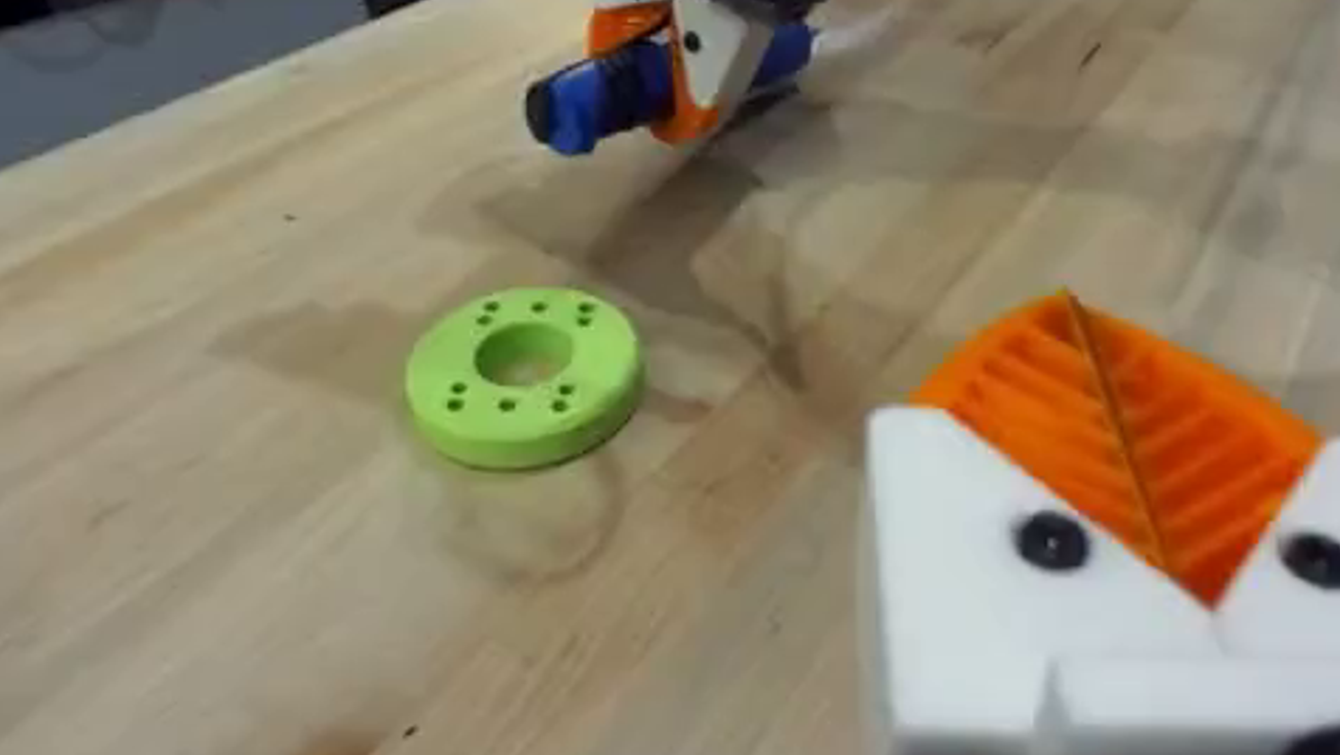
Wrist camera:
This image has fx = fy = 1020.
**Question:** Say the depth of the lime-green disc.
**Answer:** 415 millimeters.

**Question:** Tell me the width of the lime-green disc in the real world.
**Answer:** 87 millimeters.

